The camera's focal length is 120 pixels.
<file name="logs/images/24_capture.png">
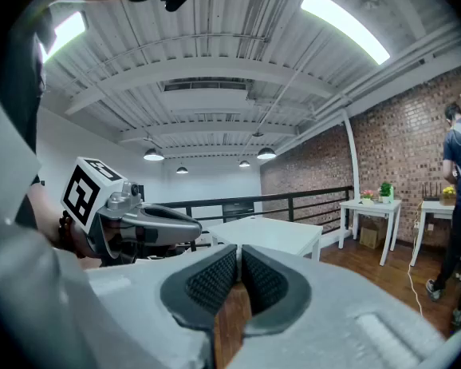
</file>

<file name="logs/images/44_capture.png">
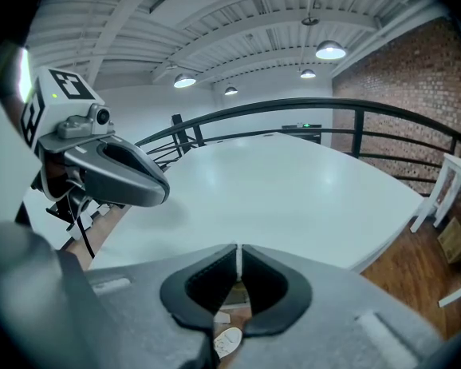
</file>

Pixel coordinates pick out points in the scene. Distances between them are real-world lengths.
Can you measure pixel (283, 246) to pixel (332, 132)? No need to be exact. about 1.0 meters
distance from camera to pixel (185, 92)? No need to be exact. about 3.8 meters
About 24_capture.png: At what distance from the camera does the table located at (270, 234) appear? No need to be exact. about 0.8 meters
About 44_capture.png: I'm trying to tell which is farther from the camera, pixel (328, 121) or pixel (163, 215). pixel (328, 121)
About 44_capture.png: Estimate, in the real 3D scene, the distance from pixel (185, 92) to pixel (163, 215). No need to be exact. about 5.3 meters
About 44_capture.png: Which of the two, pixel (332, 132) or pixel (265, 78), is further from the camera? pixel (265, 78)
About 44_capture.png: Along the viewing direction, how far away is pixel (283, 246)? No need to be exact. about 0.1 meters
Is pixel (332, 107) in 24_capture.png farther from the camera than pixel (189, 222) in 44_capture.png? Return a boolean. true
